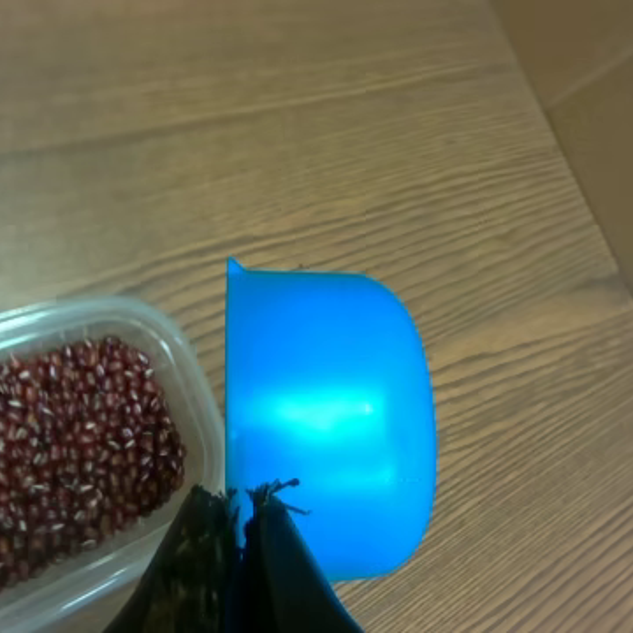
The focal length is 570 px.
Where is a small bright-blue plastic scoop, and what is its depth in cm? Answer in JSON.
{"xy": [329, 394], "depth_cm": 11.6}
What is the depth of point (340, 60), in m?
0.438
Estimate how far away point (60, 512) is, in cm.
24.3
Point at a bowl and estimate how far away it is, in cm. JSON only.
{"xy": [25, 331], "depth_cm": 23.9}
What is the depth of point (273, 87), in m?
0.407
